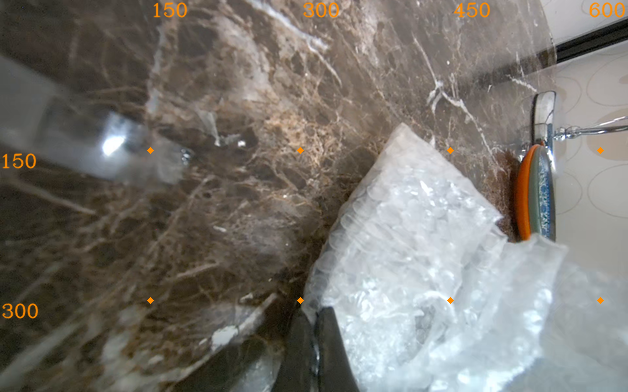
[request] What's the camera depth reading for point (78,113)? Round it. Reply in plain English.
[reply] Depth: 6 centimetres.
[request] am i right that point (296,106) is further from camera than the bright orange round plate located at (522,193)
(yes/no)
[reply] no
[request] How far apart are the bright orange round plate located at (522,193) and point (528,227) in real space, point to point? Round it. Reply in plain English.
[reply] I'd say 4 centimetres.
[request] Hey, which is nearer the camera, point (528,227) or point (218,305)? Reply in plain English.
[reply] It looks like point (218,305) is nearer.
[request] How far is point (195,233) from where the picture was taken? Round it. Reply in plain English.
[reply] Its depth is about 8 centimetres.
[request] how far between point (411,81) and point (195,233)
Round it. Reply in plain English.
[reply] Roughly 17 centimetres in a straight line.
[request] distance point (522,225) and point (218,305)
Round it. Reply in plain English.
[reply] Approximately 36 centimetres.
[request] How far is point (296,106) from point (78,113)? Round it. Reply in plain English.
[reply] It's about 7 centimetres.
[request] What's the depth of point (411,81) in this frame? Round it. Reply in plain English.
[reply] I'd estimate 16 centimetres.
